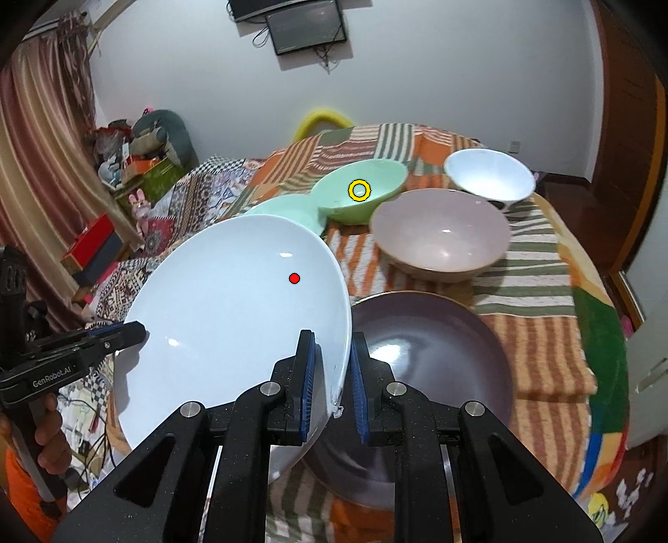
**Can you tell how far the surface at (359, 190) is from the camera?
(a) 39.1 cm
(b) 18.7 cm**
a

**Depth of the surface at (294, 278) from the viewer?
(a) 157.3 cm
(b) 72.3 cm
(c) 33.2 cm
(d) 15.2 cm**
d

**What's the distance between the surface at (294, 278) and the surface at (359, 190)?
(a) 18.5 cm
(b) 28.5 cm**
b

